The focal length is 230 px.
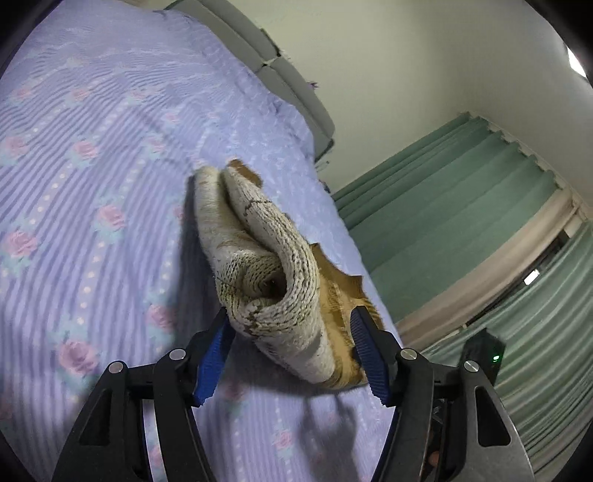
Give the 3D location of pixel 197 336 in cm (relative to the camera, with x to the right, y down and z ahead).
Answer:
(-4.0, 3.5, 8.4)

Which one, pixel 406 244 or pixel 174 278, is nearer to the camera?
pixel 174 278

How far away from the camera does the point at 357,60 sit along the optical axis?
1.452m

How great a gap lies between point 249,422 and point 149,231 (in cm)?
15.1

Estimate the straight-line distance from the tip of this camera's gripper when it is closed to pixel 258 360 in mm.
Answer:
74

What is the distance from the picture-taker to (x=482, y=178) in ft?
4.644

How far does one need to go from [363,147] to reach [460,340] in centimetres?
196.3

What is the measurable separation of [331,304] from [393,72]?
2.366m

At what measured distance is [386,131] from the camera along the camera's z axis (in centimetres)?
199.4

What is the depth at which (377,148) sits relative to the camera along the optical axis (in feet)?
6.982

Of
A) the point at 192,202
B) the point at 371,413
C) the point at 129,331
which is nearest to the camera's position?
the point at 129,331

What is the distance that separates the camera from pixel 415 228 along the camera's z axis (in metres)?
1.650

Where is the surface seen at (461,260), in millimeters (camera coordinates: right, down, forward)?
(1233, 62, 1346)

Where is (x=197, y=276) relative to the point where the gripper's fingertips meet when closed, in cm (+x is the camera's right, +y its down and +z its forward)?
(-7.2, -1.6, 2.8)

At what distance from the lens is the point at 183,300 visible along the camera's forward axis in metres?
0.138

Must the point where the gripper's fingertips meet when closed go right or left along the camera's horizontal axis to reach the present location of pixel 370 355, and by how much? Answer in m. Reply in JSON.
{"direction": "right", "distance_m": 0.032}

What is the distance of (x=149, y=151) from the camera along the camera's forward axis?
15.4 centimetres

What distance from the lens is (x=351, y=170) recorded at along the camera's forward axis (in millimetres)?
2282

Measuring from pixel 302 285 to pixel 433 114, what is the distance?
280.7 centimetres

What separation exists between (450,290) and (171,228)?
1681mm

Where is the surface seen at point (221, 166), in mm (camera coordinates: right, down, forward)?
(-88, -104, 254)

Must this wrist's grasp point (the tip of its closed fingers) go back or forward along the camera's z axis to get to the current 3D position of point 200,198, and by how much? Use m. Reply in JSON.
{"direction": "forward", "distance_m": 0.030}

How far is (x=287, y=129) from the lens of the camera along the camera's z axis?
115.2 centimetres

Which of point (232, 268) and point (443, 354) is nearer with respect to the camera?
point (232, 268)

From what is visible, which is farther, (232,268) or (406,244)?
(406,244)

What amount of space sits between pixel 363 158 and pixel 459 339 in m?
1.929

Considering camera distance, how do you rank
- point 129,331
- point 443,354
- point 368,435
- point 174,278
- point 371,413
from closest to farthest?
1. point 129,331
2. point 174,278
3. point 368,435
4. point 371,413
5. point 443,354
